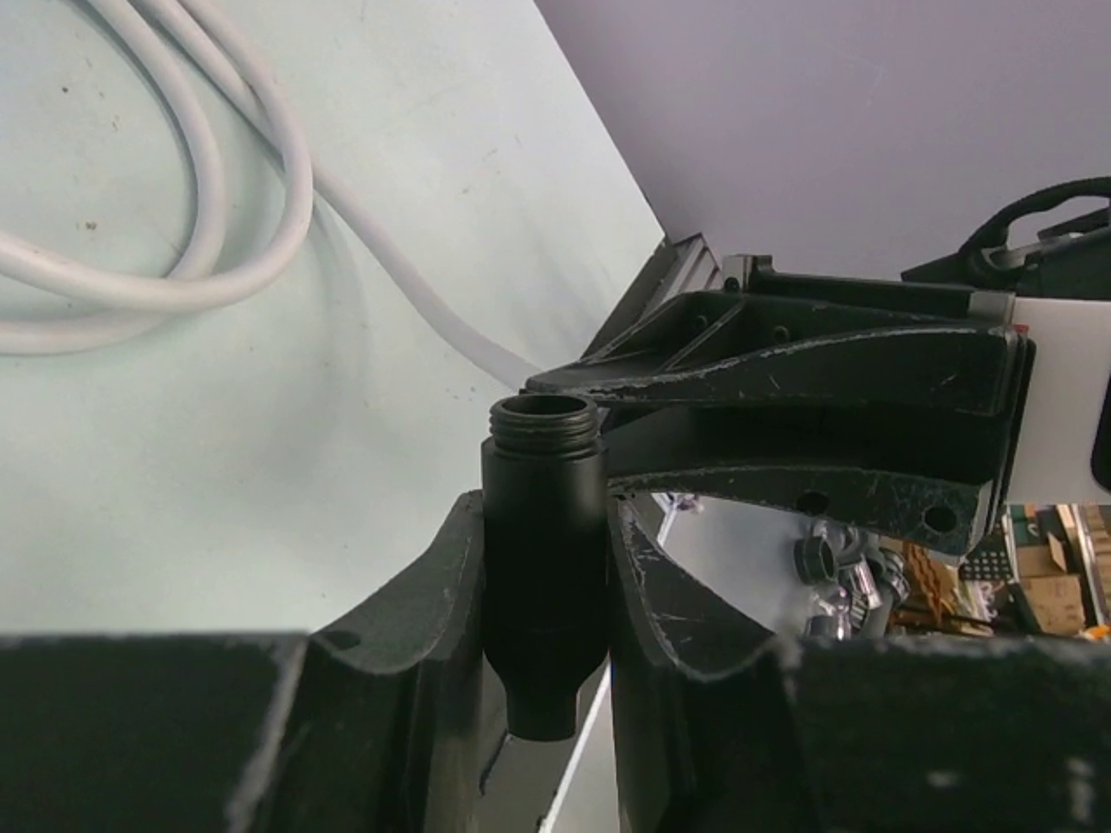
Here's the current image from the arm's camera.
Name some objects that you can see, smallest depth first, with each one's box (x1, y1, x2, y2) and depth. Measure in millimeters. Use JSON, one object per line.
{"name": "white hose", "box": [0, 0, 536, 389], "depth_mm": 439}
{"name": "cardboard box", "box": [1021, 574, 1085, 635], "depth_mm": 3594}

